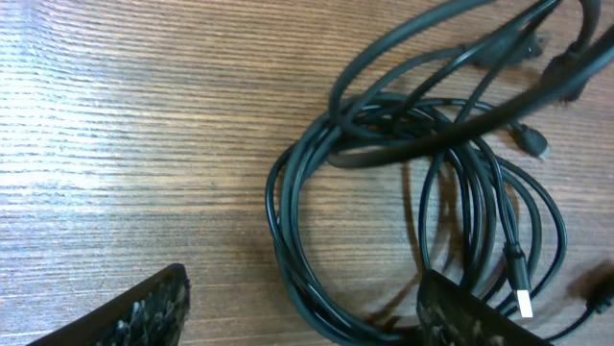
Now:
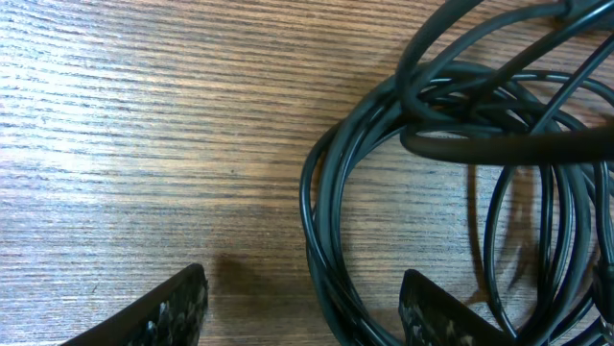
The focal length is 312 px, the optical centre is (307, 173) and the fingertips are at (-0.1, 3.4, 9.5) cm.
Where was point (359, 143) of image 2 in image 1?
[309, 158]
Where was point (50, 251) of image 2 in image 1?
[65, 253]
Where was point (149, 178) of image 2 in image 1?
[146, 191]
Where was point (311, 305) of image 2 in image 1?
[281, 291]
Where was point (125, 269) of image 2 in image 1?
[127, 266]
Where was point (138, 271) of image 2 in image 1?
[138, 267]
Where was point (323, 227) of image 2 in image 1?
[285, 226]
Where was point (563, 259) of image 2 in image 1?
[478, 243]
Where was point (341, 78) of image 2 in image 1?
[296, 108]
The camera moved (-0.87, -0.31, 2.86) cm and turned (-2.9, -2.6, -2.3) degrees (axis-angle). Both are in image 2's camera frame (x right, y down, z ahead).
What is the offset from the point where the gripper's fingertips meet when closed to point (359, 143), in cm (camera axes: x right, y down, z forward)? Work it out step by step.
Match in image 1: (309, 158)
Lens distortion: small
Without the rotation = (309, 158) rotated by (2.9, 2.6, 2.3) degrees = (324, 142)
Shift in x = 324 - 359 = -35 px
Pixels from centre = 324 - 307 = 17 px
Depth = (focal length * move right - pixels from centre * move ahead) / shift = (312 * (-0.87) - 17 * 2.86) / (-35) = (-271.44 - 48.62) / (-35) = -320.06 / (-35) = 9.1 cm
Right of the camera = (x - centre x) * depth / focal length = (359 - 307) * 9.1 / 312 = 1.5 cm
Down from the camera = (y - centre y) * depth / focal length = (143 - 173) * 9.1 / 312 = -0.9 cm
Offset = (right, down, depth) - fingertips = (1.5, -0.9, 9.1) - (-0.1, 3.4, 9.5) = (1.6, -4.3, -0.4) cm
Between the fingers? no
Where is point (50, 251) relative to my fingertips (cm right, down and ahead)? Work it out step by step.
Match in image 1: (65, 253)
Lens distortion: small
Without the rotation = (65, 253) rotated by (2.9, 2.6, 2.3) degrees = (87, 225)
Shift in x = 87 - 50 = 37 px
Pixels from centre = 87 - 307 = -220 px
Depth = (focal length * move right - pixels from centre * move ahead) / shift = (312 * (-0.87) - (-220) * 2.86) / 37 = (-271.44 - (-629.2)) / 37 = 357.76 / 37 = 9.7 cm
Right of the camera = (x - centre x) * depth / focal length = (50 - 307) * 9.7 / 312 = -8.0 cm
Down from the camera = (y - centre y) * depth / focal length = (251 - 173) * 9.7 / 312 = 2.4 cm
Offset = (right, down, depth) - fingertips = (-8.0, 2.4, 9.7) - (-0.1, 3.4, 9.5) = (-7.9, -1.0, 0.2) cm
Between the fingers? no
